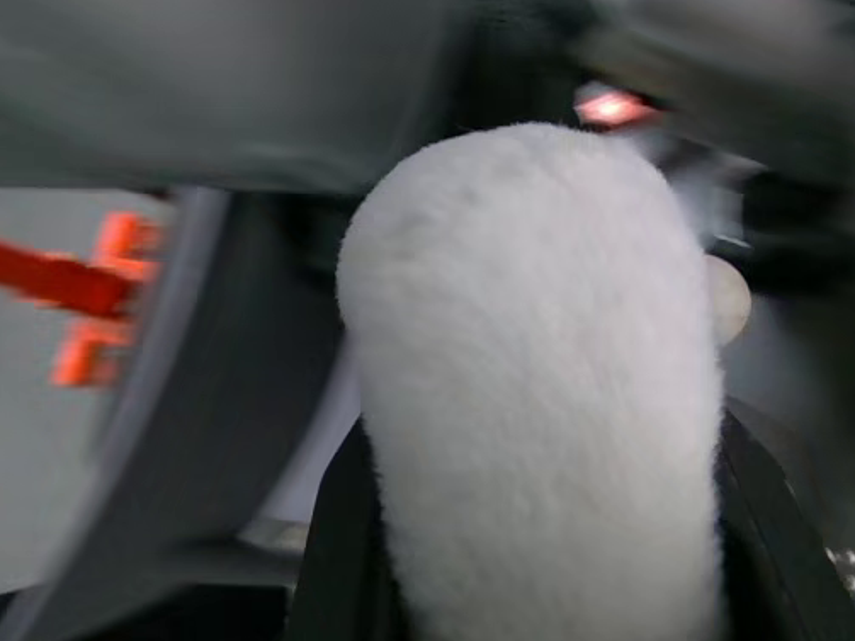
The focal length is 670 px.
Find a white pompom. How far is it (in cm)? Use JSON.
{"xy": [531, 344], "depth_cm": 5.8}
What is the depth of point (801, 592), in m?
0.060
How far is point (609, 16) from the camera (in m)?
0.274
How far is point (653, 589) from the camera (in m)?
0.060
